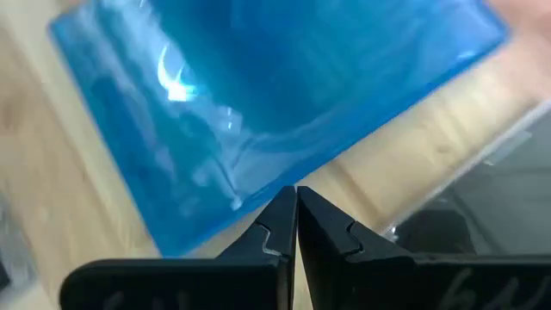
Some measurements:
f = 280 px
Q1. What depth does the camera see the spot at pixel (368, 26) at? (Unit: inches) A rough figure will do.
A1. I'd say 5 inches.

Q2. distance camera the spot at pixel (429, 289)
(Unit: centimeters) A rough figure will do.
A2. 3 centimeters or so.

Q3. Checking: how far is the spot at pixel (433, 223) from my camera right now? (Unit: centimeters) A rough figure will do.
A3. It's about 11 centimeters away.

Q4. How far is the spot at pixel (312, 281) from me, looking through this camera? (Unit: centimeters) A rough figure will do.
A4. I'd estimate 8 centimeters.

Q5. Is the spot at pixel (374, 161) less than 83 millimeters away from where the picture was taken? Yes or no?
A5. no

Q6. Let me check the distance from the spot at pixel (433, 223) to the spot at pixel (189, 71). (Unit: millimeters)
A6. 126 millimeters

